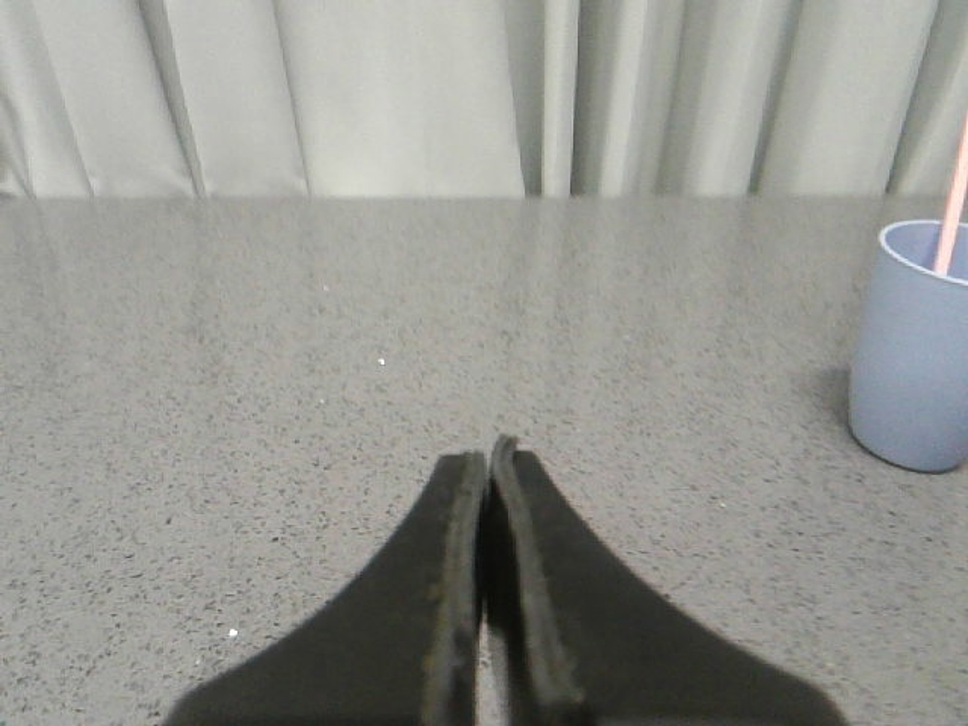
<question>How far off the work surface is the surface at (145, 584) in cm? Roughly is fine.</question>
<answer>Around 0 cm</answer>
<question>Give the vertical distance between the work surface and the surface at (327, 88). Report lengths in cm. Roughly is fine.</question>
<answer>Around 9 cm</answer>
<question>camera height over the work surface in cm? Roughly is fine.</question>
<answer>Around 23 cm</answer>
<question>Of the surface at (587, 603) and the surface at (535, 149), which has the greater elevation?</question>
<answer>The surface at (587, 603)</answer>
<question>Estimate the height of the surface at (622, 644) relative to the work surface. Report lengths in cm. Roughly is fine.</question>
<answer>Around 18 cm</answer>
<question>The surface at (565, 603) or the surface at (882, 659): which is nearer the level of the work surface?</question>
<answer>The surface at (882, 659)</answer>
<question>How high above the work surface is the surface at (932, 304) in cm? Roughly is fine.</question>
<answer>Around 9 cm</answer>
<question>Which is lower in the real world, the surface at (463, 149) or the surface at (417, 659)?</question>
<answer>The surface at (463, 149)</answer>
